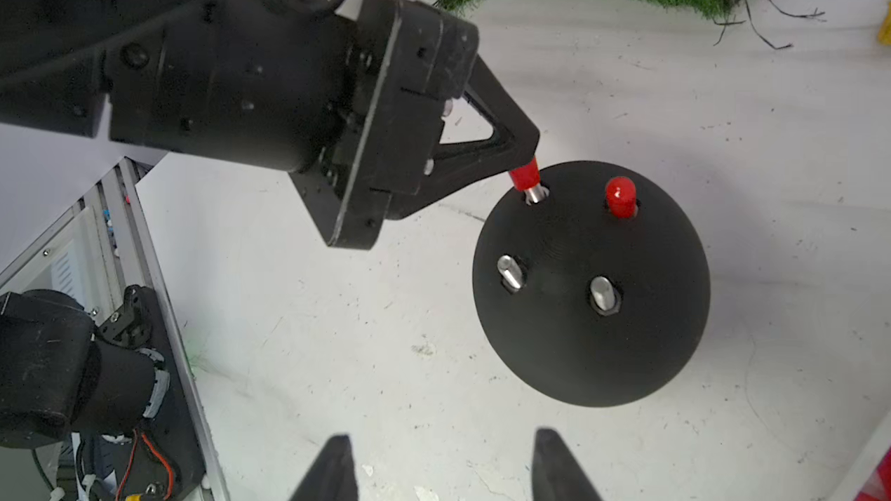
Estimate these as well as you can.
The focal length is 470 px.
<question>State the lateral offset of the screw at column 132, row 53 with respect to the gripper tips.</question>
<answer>73 mm to the left</answer>
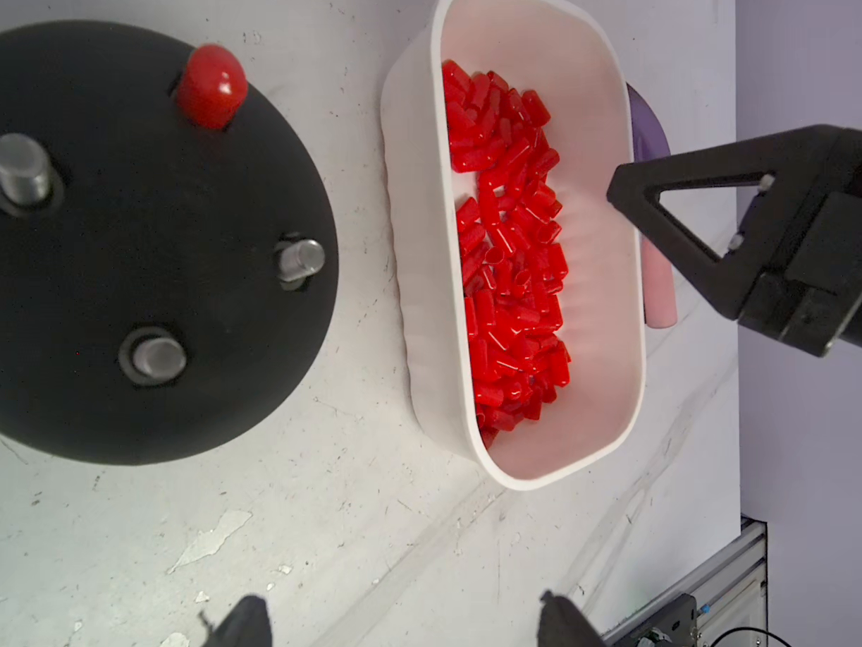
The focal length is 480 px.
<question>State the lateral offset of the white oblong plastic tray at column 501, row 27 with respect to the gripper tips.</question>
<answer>51 mm to the right</answer>
